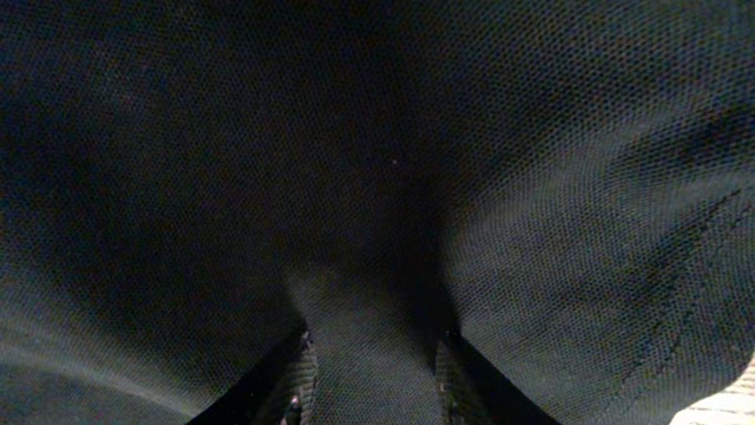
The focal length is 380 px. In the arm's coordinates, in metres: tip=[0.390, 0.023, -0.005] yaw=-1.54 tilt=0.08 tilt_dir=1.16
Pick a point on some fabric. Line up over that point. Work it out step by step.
Fabric: at (379, 172)
Spot straight below the gripper: (373, 345)
Offset right in the picture: about 0.001 m
Offset up in the picture: about 0.045 m
Picture right, in the arm's axes = (cos(yaw), sin(yaw)) = (cos(-1.54), sin(-1.54)) = (0.031, -1.000)
Picture up, in the arm's axes = (-sin(yaw), cos(yaw)) = (1.000, 0.031)
Move = offset right * picture right + offset up * picture up = 0.001 * (0.031, -1.000) + 0.045 * (1.000, 0.031) = (0.045, 0.000) m
New position = tip + move = (0.390, 0.023) + (0.045, 0.000) = (0.435, 0.023) m
Length of the move = sqrt(0.045^2 + 0.000^2) = 0.045 m
Already lined up (within 0.02 m)? 0.045 >= 0.02, so no
